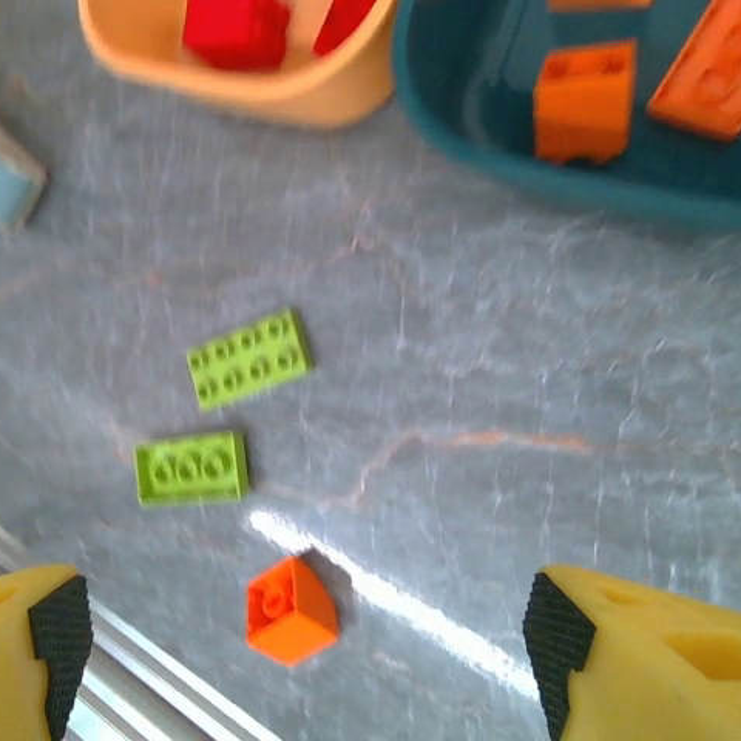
**Question:** Which sideways direction is away from the orange brick at pixel x=584, y=88 for the gripper, left or right?
**Answer:** Left

**Question:** Determine whether the green lego at pixel x=261, y=355 lies to the right or left of the gripper in image coordinates.
**Answer:** Left

**Question:** Is the straight-line distance from the robot's fingertips to the orange lego at pixel x=292, y=624 more than 32 cm? Write 1 for yes and 0 for no.
**Answer:** 0

**Question:** In this photo, which way must the orange lego at pixel x=292, y=624 travel vertically to reach the green lego at pixel x=261, y=355: up or down?
**Answer:** Up

